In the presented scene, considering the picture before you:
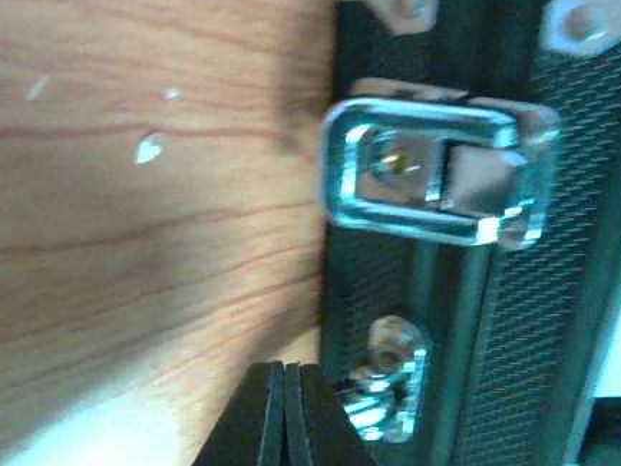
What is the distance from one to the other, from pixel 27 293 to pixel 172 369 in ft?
0.120

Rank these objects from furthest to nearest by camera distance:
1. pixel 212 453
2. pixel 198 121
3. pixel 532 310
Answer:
pixel 532 310 > pixel 198 121 > pixel 212 453

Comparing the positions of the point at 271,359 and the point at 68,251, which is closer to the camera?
the point at 68,251

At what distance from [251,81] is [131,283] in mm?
40

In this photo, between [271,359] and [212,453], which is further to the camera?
[271,359]

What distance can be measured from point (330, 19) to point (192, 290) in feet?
0.199

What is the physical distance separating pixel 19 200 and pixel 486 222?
0.252 feet

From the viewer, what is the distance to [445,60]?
0.103 m

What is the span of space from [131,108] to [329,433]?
0.050 metres

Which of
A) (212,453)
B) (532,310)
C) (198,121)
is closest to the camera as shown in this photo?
(212,453)

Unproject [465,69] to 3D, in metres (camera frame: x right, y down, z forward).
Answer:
(0.028, -0.030, 0.102)

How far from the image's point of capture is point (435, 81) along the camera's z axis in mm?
106

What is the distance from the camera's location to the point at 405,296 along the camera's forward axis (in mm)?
124

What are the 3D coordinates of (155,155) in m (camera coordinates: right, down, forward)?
(-0.024, -0.012, 0.084)

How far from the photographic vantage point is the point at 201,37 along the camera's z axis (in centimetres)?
8.4

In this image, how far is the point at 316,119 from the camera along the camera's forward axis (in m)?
0.119

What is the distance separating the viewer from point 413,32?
10.4 cm

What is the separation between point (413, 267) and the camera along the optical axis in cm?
12.0

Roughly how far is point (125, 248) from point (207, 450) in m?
0.034

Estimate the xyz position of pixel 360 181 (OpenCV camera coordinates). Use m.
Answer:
(0.010, -0.010, 0.108)

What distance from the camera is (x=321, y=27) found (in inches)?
4.38

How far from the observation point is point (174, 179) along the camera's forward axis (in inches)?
3.48

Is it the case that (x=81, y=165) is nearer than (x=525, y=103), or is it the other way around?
(x=81, y=165)
